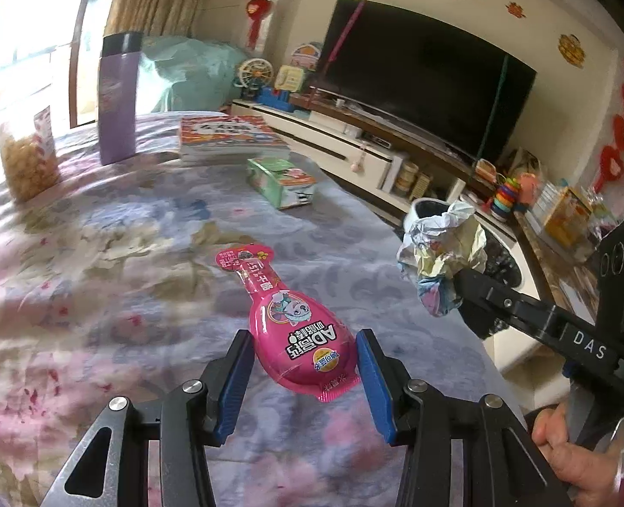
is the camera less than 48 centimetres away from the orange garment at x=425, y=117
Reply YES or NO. I don't see any orange garment in this image.
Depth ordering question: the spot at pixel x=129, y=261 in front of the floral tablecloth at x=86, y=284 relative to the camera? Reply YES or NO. NO
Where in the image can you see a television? x=422, y=86
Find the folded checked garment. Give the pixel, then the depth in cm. I can't find the folded checked garment in this picture.
